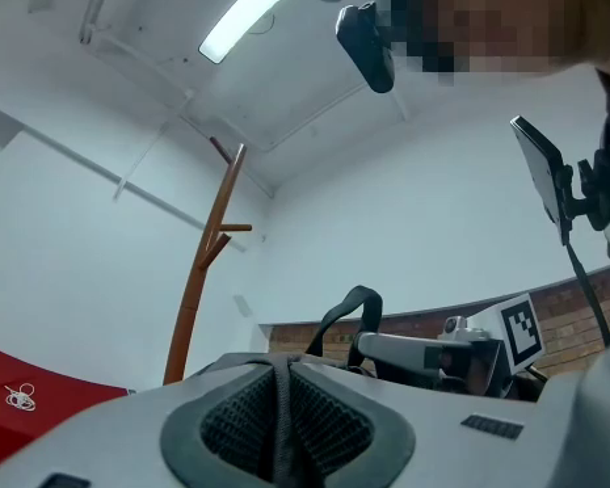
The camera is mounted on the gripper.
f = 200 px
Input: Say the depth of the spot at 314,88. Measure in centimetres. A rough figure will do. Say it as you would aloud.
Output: One hundred sixty-seven centimetres.
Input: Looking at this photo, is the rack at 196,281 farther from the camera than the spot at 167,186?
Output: Nope.
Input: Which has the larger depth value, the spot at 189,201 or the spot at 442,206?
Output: The spot at 189,201.
